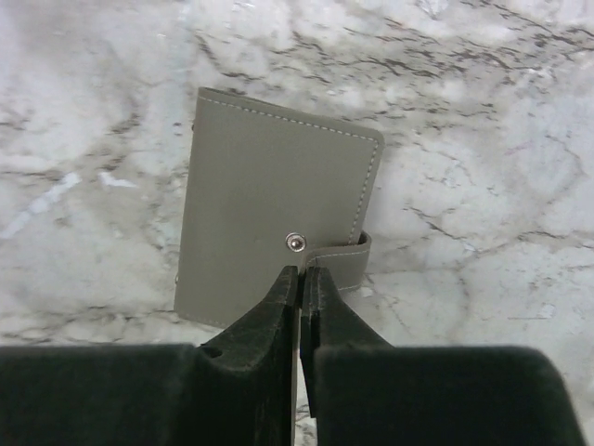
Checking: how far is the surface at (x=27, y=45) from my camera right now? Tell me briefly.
I'd estimate 18.2 centimetres.
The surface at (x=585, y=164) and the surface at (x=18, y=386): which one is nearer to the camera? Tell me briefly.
The surface at (x=18, y=386) is closer to the camera.
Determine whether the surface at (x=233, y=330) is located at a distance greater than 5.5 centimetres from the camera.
yes
